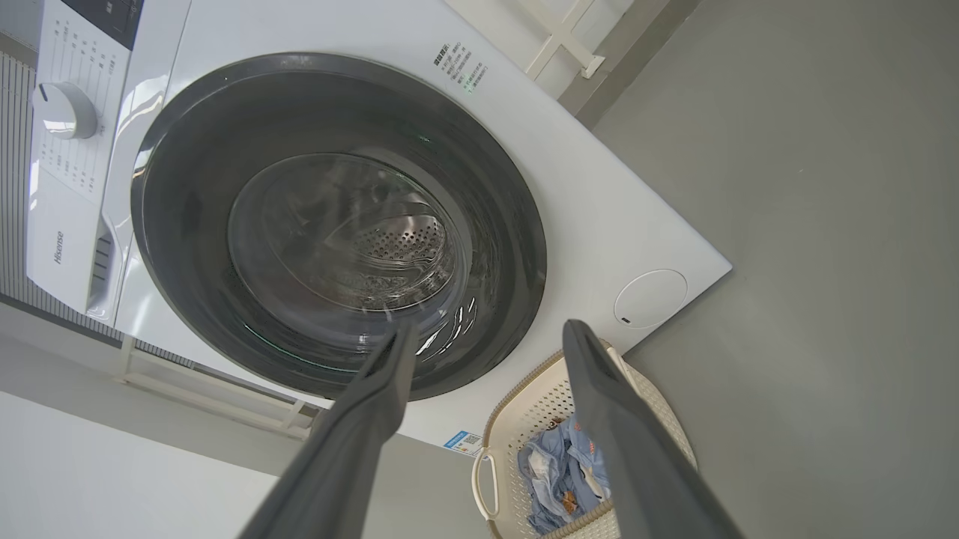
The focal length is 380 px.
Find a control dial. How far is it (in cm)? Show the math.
Pixel: (63, 108)
Edge pixels: (65, 82), (65, 139)
Size in pixels = 139 - 82 = 57 px
True size ~ 5.4 cm
Depth = focal length * true size / size in pixels = 380 * 5.4 / 57 = 36.0 cm
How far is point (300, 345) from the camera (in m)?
0.536
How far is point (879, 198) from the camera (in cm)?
43.3
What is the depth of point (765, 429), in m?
0.420
